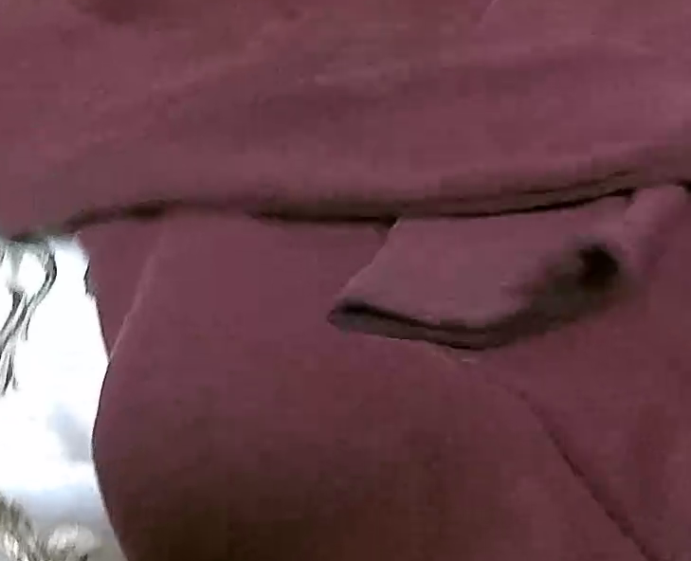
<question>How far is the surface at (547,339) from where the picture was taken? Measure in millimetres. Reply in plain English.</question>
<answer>Maybe 175 mm.</answer>
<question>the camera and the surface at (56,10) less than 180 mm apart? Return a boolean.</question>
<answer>false</answer>
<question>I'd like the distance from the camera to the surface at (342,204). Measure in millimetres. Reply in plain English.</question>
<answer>Somewhere near 232 mm.</answer>
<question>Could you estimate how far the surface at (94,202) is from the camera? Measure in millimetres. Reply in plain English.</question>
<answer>261 mm.</answer>
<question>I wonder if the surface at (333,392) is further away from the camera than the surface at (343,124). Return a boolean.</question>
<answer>false</answer>
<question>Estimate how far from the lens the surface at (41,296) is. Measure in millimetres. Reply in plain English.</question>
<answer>About 248 mm.</answer>
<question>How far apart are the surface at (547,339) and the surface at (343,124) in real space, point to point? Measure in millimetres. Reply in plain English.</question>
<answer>They're about 119 mm apart.</answer>
